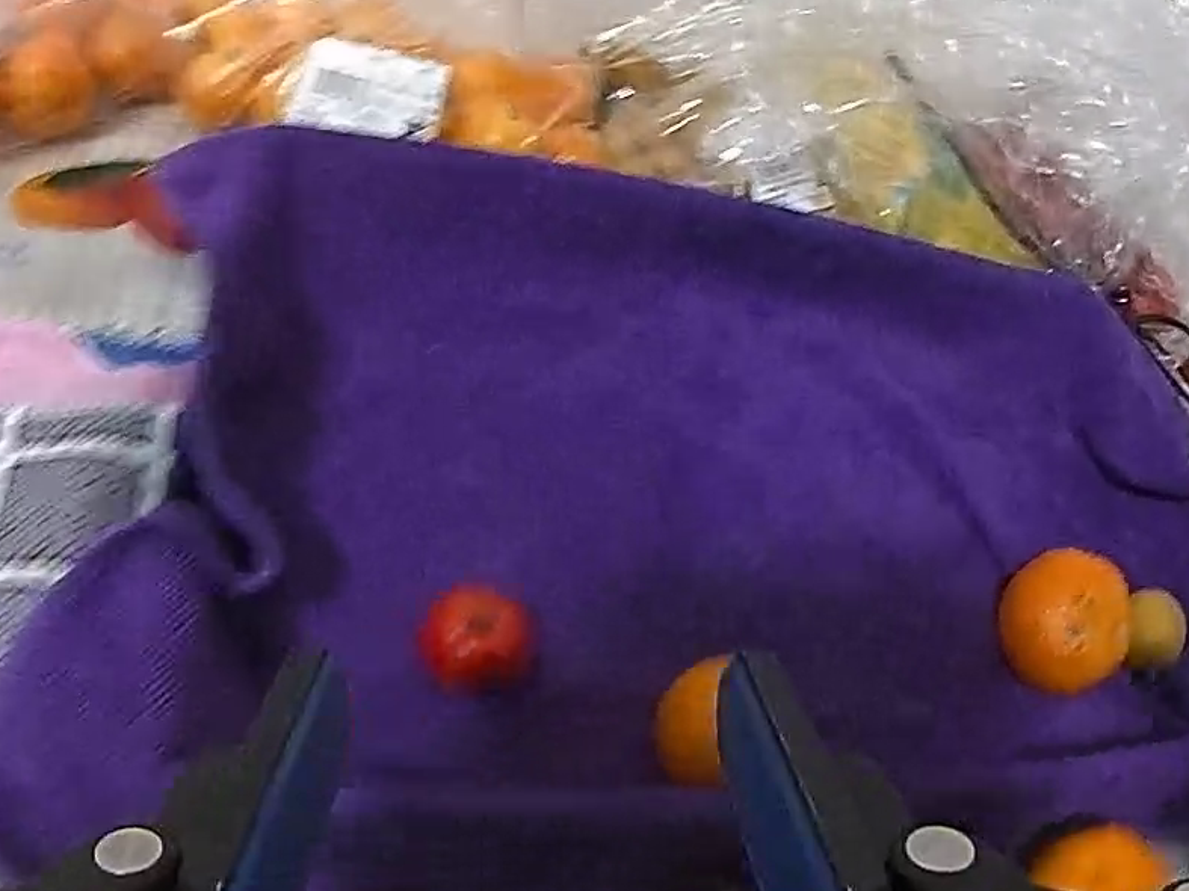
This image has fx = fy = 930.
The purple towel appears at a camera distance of 27.4 centimeters.
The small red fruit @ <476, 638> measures 2.4 centimeters across.
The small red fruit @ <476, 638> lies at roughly 19.1 centimeters from the camera.
